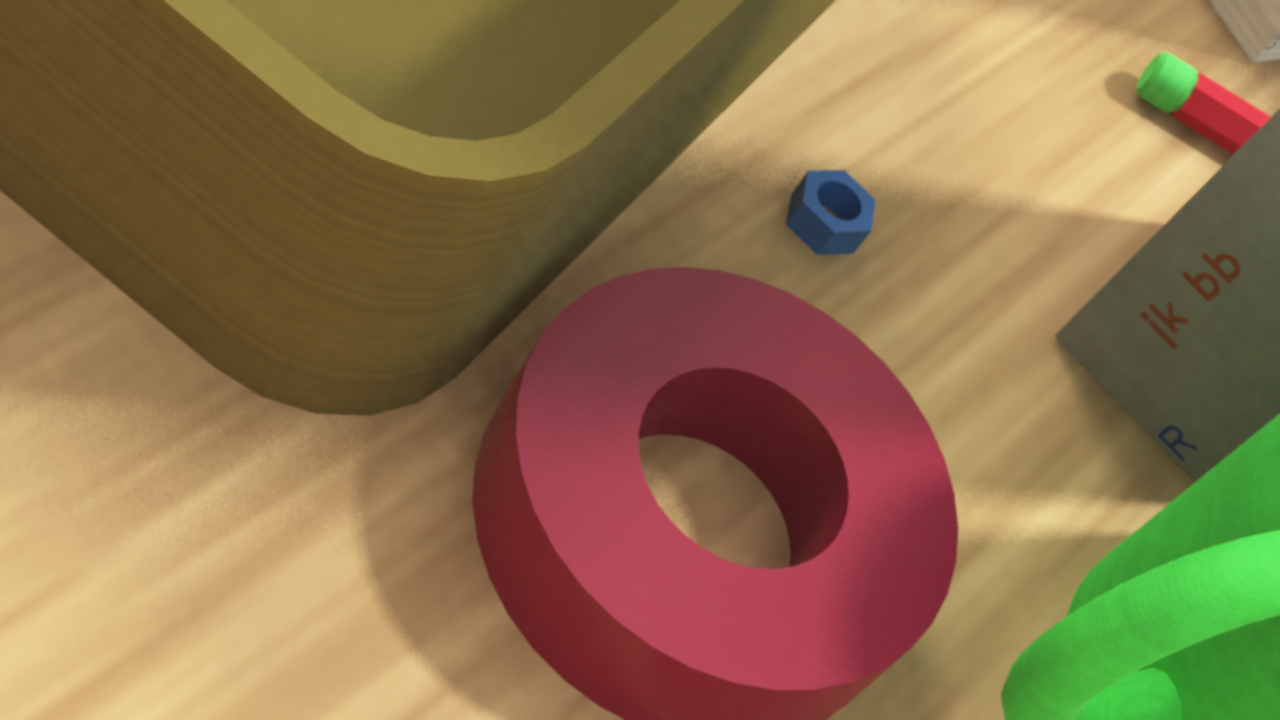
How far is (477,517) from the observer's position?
260 mm

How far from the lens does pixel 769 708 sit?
247 mm

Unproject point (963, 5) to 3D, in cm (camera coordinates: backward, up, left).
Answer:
(-36.9, 7.0, -6.4)

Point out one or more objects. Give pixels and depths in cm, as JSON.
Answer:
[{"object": "nut", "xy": [839, 202], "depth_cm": 32.0}]

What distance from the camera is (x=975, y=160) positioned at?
0.344 metres

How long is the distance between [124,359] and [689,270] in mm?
81

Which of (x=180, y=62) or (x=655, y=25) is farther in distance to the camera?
(x=655, y=25)

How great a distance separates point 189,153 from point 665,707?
0.094 m

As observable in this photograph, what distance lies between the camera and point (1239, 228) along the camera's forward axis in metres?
0.292

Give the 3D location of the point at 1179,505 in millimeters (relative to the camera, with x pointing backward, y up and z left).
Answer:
(-276, -21, -79)

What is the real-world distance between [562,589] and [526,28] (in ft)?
0.366

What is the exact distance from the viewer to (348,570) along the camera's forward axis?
0.249 meters

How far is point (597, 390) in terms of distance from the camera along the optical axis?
257 millimetres

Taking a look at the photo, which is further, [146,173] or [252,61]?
[146,173]

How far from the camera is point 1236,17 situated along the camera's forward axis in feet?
1.299

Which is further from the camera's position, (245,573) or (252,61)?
(245,573)

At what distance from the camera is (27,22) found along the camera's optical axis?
0.235 m

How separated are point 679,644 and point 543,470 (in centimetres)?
2.9
